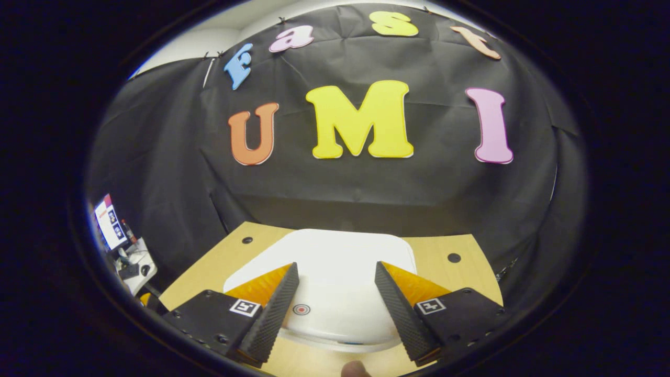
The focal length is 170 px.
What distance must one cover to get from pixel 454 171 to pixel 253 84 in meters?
0.915

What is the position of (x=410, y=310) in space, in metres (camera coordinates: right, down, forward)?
(0.040, 0.070, 0.062)

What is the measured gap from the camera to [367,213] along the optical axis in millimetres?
612

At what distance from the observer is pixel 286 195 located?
683 millimetres

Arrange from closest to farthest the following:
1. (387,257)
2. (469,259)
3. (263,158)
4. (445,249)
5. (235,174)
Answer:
1. (387,257)
2. (469,259)
3. (445,249)
4. (263,158)
5. (235,174)

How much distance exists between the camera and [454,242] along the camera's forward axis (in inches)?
21.01

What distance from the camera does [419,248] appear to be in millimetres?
552

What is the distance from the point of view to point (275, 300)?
81 mm

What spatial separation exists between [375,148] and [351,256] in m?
0.412

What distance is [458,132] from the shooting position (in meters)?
0.382

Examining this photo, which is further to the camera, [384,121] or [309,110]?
[309,110]

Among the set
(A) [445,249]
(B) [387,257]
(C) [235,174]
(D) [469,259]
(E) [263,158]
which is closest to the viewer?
(B) [387,257]

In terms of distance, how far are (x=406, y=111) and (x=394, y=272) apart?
50.2 cm

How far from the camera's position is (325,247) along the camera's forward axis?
22.7cm

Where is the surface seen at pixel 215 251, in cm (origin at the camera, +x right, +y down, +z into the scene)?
(-56.6, 29.3, 58.7)

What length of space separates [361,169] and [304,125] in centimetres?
27.0

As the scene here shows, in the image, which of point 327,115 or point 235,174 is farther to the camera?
point 235,174

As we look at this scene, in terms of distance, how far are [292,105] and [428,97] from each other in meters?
0.481

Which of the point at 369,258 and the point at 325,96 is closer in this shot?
the point at 369,258

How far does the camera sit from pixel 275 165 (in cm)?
64.8

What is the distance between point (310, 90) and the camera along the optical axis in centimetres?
48.1

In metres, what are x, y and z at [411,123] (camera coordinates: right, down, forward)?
(0.228, -0.253, 0.434)

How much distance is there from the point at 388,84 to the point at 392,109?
0.104 m
